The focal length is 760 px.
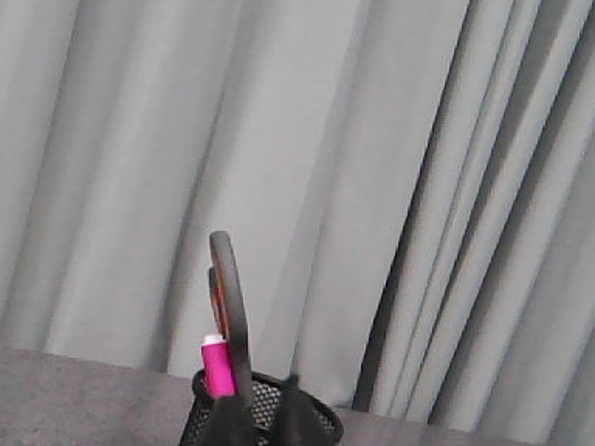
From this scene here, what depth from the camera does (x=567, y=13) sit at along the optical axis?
0.743 m

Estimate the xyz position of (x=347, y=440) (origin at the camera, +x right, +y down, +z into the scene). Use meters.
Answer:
(0.045, 0.195, 0.686)

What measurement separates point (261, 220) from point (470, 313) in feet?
0.905

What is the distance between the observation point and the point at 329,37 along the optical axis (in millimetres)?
668

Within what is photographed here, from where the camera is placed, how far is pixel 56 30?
57.8cm

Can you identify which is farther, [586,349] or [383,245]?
[586,349]

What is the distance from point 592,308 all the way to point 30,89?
2.077 feet

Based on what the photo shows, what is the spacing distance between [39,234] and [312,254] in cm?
24.2

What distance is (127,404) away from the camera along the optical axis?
0.594 metres

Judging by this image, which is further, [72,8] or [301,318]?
[301,318]

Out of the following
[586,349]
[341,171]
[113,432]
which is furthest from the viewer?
[586,349]

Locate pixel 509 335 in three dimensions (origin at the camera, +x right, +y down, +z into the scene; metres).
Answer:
(0.226, 0.120, 0.828)

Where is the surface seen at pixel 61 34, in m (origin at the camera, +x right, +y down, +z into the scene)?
(-0.181, -0.144, 0.582)

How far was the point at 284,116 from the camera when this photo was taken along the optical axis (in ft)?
2.222

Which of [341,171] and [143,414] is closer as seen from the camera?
[143,414]

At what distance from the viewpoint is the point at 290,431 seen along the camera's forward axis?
9.8 centimetres

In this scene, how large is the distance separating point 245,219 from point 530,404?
0.415 m

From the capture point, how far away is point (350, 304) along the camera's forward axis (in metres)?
0.781

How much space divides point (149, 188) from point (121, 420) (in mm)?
192

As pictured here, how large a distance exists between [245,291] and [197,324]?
5.4 cm

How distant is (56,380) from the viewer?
59.5cm

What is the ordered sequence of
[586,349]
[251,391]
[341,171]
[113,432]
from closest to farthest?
[251,391], [113,432], [341,171], [586,349]

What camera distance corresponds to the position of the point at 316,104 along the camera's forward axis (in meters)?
0.678
